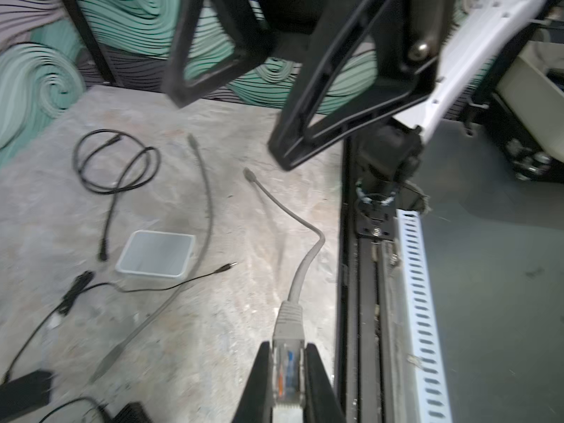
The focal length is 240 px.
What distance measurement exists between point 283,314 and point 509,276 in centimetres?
47.1

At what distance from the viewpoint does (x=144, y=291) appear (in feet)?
1.183

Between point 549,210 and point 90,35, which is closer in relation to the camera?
point 549,210

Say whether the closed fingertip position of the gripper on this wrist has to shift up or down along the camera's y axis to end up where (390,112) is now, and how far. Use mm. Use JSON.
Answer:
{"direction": "up", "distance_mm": 91}

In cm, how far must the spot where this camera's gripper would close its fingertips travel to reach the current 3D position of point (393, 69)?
11.6

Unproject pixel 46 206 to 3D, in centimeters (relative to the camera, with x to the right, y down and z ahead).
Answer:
(-43.9, -1.0, 44.7)

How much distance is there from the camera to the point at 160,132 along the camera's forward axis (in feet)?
1.886

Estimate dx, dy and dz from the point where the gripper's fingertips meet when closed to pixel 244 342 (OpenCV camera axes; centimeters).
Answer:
(-5.2, 11.6, 23.1)

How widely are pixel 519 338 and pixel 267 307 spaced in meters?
0.364

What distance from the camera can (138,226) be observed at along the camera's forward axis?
426mm

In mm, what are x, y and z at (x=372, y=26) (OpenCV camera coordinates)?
(27, -52, 73)

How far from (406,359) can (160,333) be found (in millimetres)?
339

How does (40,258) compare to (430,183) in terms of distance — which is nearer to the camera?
(40,258)

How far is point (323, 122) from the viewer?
0.090m

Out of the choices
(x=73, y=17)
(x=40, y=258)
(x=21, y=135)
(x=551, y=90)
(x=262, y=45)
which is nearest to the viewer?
(x=262, y=45)

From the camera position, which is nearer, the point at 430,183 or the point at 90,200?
the point at 90,200

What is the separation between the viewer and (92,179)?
487mm

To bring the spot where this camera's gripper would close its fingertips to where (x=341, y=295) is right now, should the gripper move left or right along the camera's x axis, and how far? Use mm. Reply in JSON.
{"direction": "right", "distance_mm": 92}

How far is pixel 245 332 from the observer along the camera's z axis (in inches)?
13.03

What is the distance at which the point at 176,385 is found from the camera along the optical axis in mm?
295

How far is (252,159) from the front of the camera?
20.85 inches

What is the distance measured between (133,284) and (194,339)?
0.430 ft

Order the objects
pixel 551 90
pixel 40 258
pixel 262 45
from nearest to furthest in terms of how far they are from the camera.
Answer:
pixel 262 45 → pixel 40 258 → pixel 551 90

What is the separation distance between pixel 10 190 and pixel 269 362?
2.153ft

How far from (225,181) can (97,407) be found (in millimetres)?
364

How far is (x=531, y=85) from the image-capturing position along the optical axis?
1.586 ft

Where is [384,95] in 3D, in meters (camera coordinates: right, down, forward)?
(0.043, -0.045, 0.100)
